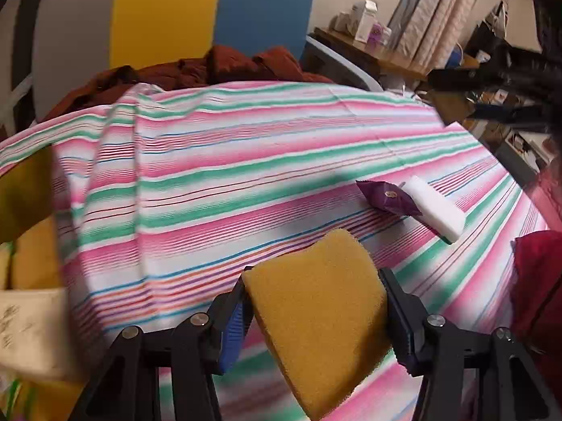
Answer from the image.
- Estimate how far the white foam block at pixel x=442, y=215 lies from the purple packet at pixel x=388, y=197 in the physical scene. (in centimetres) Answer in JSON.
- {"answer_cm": 8.7}
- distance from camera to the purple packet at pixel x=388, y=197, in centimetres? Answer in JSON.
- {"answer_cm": 24.8}
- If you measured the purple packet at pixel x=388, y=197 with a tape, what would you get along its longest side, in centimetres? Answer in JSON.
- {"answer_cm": 6.9}
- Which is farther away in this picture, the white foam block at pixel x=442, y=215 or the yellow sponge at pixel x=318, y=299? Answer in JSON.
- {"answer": "white foam block"}
